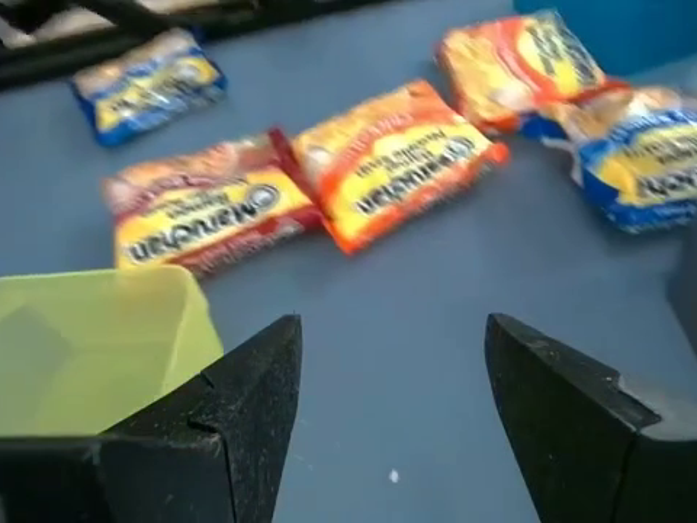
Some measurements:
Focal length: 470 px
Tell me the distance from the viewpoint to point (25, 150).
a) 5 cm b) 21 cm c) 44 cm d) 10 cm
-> c) 44 cm
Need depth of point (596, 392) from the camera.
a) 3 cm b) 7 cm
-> b) 7 cm
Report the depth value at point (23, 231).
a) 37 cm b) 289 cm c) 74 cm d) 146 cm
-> a) 37 cm
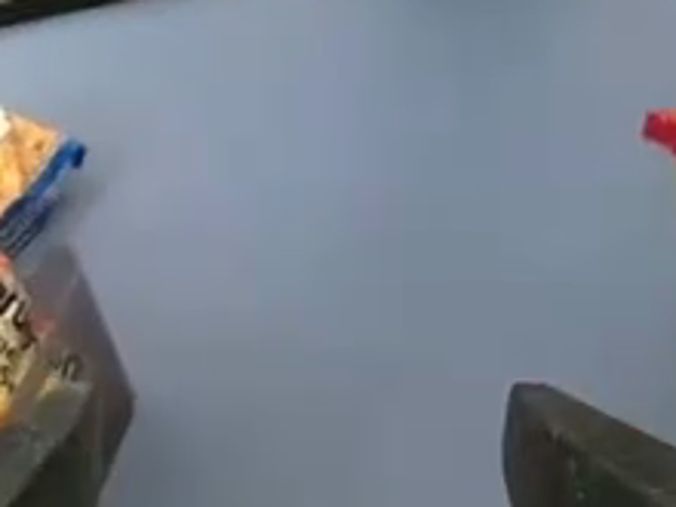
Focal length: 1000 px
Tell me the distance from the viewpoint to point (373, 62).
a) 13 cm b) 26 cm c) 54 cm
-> c) 54 cm
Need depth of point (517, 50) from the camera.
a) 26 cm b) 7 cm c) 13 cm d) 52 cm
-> d) 52 cm
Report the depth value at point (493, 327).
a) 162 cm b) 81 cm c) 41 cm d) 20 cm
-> c) 41 cm
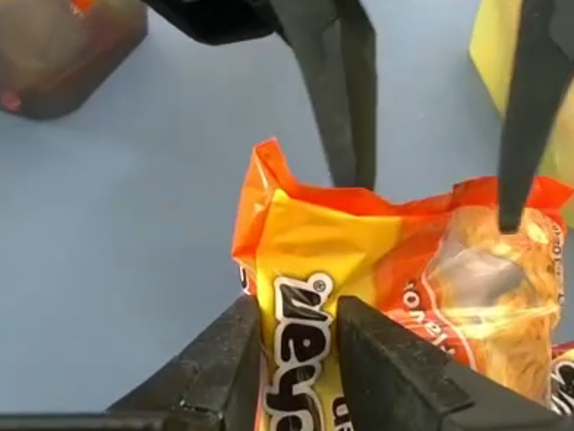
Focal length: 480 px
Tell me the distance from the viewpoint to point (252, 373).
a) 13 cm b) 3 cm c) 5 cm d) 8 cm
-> d) 8 cm
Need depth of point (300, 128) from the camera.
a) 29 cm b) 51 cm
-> a) 29 cm
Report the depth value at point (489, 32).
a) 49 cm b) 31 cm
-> b) 31 cm
